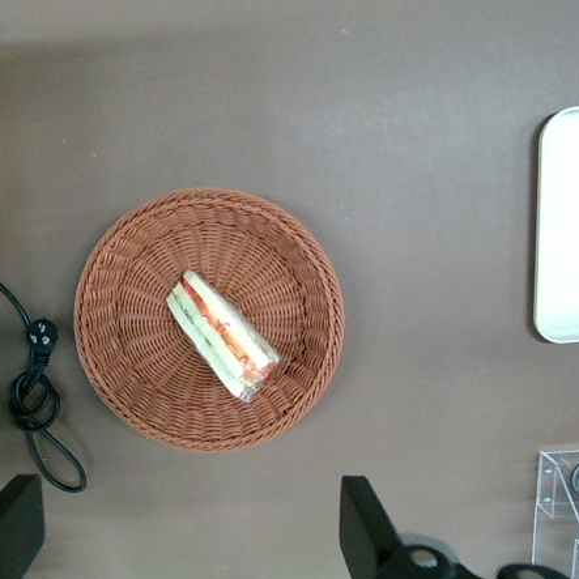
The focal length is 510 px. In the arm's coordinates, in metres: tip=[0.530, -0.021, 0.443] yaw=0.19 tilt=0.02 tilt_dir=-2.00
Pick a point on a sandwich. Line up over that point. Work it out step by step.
Sandwich: pixel (221, 336)
Going straight down, the gripper lands at: (224, 305)
Gap right in the image ≈ -0.003 m
Gap up in the image ≈ -0.028 m
Image right, in the arm's axes = (cos(yaw), sin(yaw)) = (cos(0.19), sin(0.19)) = (0.982, 0.189)
Image up, in the arm's axes = (-sin(yaw), cos(yaw)) = (-0.189, 0.982)
Move = gap right * image right + gap up * image up = -0.003 * (0.982, 0.189) + (-0.028) * (-0.189, 0.982) = (0.002, -0.028) m
Target = tip + move = (0.530, -0.021) + (0.002, -0.028) = (0.532, -0.049) m
Distance to move = sqrt(0.002^2 + (-0.028)^2) = 0.028 m
Lined up already (within 0.02 m)? 0.028 >= 0.02, so no
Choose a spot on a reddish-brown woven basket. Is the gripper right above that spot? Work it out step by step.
Reddish-brown woven basket: pixel (139, 354)
Going straight down, the gripper lands at: (224, 305)
Gap right in the image ≈ -0.104 m
Gap up in the image ≈ -0.068 m
Image right, in the arm's axes = (cos(yaw), sin(yaw)) = (cos(0.19), sin(0.19)) = (0.982, 0.189)
Image up, in the arm's axes = (-sin(yaw), cos(yaw)) = (-0.189, 0.982)
Move = gap right * image right + gap up * image up = -0.104 * (0.982, 0.189) + (-0.068) * (-0.189, 0.982) = (-0.089, -0.086) m
Target = tip + move = (0.530, -0.021) + (-0.089, -0.086) = (0.441, -0.107) m
Distance to move = sqrt((-0.089)^2 + (-0.086)^2) = 0.124 m
Lined up (within 0.02 m)? 0.124 >= 0.02, so no
